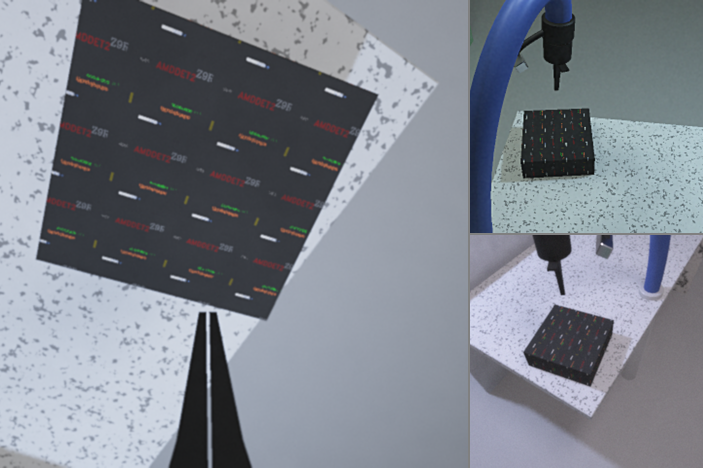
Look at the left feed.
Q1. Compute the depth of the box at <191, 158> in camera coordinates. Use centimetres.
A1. Approx. 26.1 cm

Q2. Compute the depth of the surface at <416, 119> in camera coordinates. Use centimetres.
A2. Approx. 96.5 cm

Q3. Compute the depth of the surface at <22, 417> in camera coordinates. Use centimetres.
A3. Approx. 43.9 cm

